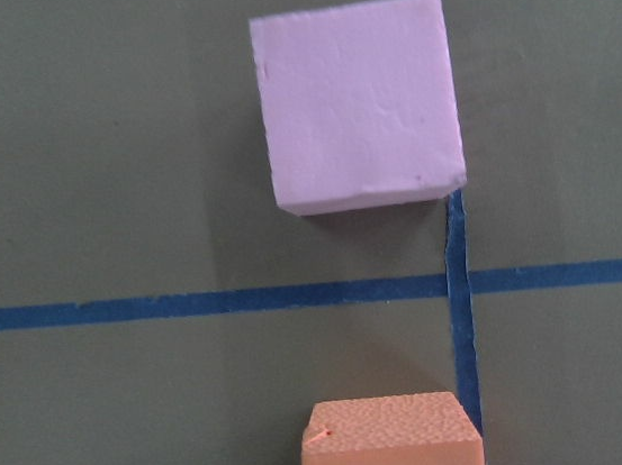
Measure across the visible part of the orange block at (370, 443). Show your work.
Real size ≈ 5.7 cm
Opposite edges: (303, 443), (481, 443)
Size in pixels = 481 - 303 = 178 px
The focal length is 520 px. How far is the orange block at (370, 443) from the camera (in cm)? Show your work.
Distance from the camera = focal length × real size / size in pixels = 520 × 5.7 / 178 = 16.7 cm
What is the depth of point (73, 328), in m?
0.23
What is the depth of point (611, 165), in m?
0.22
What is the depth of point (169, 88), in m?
0.23
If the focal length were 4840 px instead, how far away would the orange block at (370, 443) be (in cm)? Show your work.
Distance from the camera = focal length × real size / size in pixels = 4840 × 5.7 / 178 = 155.0 cm
